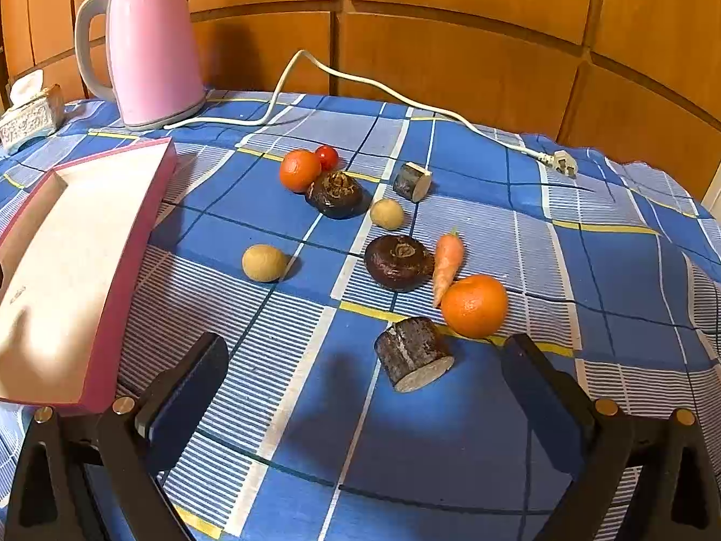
Question: In the camera's image, would moving the pink kettle straight to the right head it toward the cherry tomato at <327, 154>?
Answer: yes

Question: Suppose a camera move to centre the pink kettle is too large. Which side of centre will the pink kettle end up on, right or left?
Answer: right

Question: Does a band rising from the image's bottom edge touch the small yellow fruit at <264, 262> before it touches the pink kettle?
Answer: yes

Question: If a sonar at the camera pinged, whose echo would come back first, the small yellow fruit at <264, 262> or the pink kettle?
Answer: the small yellow fruit

